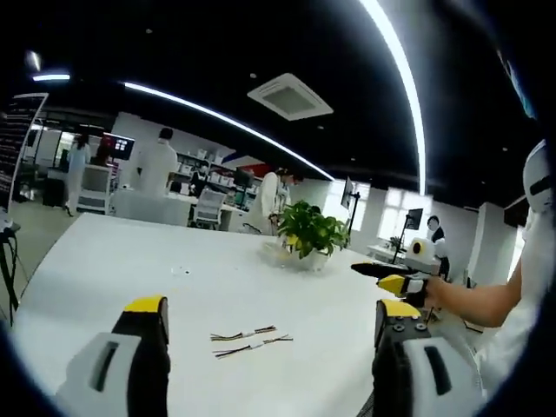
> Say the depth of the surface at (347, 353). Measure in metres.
0.313 metres
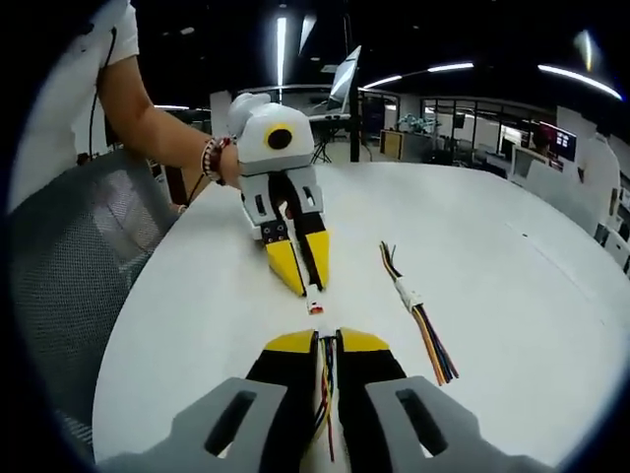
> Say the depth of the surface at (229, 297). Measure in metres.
0.165 metres
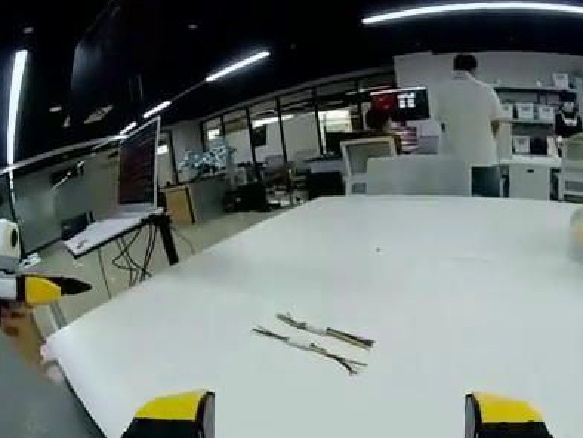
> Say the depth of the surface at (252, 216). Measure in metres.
4.833 metres
